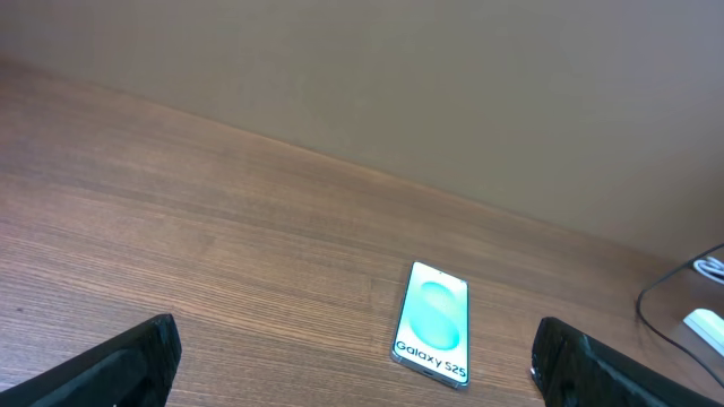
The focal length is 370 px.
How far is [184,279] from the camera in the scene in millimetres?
306

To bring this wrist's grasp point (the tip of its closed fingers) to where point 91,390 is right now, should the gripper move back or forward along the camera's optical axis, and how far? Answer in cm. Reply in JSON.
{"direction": "back", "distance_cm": 3.1}

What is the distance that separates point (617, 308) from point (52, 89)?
32.99 inches

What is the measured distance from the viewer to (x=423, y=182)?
0.65 m

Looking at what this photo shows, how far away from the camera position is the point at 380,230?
475 millimetres

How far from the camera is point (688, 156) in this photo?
62.6 cm

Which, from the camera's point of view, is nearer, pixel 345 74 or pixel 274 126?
pixel 345 74

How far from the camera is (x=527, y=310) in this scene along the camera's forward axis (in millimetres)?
434

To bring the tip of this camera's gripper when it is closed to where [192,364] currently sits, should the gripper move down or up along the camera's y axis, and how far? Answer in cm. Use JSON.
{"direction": "down", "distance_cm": 7.6}

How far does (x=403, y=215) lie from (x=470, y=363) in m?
0.24

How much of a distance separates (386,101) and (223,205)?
0.30 metres

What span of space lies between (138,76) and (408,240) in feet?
1.55

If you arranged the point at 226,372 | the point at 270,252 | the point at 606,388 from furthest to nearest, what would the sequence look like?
the point at 270,252 > the point at 226,372 > the point at 606,388

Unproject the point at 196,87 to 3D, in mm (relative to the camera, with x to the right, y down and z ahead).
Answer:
(-255, -180, 559)

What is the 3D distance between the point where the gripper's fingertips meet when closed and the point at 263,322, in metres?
0.23

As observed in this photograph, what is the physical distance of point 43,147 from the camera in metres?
0.39

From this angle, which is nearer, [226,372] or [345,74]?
[226,372]

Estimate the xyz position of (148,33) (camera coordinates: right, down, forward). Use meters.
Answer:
(-0.307, -0.247, 0.522)

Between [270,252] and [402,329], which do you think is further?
[270,252]

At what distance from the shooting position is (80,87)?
0.53 meters

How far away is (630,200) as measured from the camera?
670mm

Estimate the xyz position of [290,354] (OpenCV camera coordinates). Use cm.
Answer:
(-5.6, 11.5, 28.1)

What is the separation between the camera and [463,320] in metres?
0.37

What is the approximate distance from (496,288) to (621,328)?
179mm

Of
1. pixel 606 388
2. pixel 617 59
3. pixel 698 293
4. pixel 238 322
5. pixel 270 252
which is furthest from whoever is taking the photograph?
pixel 698 293

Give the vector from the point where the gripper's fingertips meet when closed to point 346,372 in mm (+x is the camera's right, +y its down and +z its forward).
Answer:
(-11, 96, 188)

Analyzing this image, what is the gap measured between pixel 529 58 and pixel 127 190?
21.99 inches
